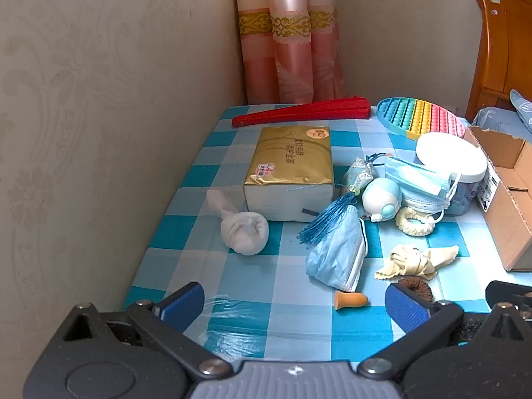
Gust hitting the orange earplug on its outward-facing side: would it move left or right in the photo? left
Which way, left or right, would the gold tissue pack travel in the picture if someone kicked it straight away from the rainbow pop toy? left
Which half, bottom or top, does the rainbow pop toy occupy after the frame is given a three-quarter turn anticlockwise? bottom
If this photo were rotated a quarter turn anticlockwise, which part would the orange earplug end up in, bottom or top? top
